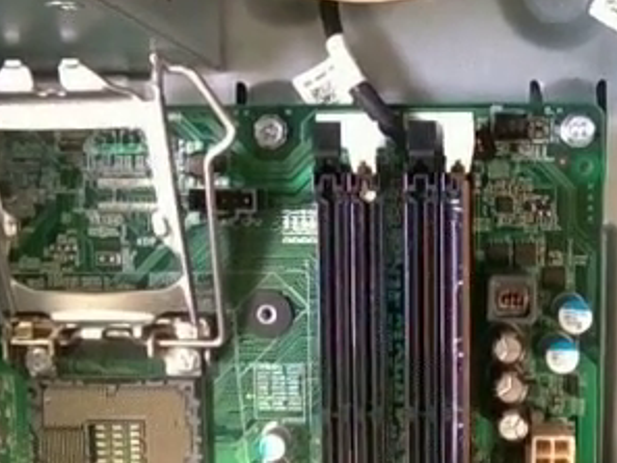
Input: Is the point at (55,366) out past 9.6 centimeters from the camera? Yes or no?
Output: yes
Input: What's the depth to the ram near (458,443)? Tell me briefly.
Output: The camera is 18.6 centimeters from the ram near (458,443).
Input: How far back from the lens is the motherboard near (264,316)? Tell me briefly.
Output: Around 20.0 centimeters.
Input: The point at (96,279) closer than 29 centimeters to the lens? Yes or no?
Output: yes
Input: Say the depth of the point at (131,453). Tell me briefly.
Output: Around 20.5 centimeters.
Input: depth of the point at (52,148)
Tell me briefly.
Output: Looks like 20.5 centimeters.
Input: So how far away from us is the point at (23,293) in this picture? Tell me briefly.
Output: Roughly 20.0 centimeters from the viewpoint.
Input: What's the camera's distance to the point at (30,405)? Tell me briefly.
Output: Estimated at 20.9 centimeters.
